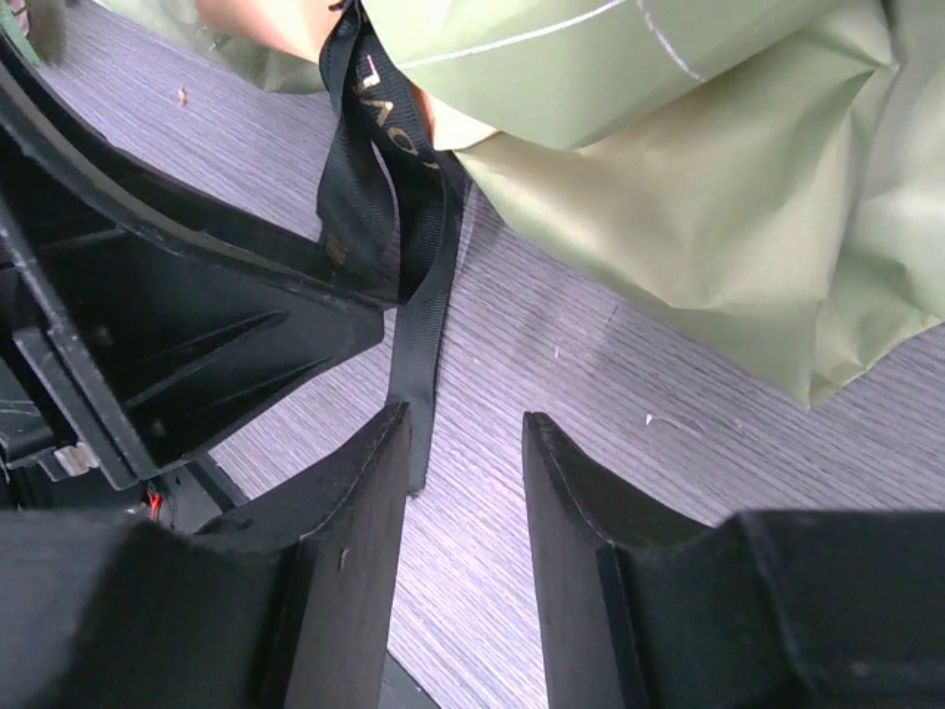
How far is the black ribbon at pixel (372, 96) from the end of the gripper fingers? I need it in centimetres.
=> 8.3
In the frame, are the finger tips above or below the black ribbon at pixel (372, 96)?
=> below
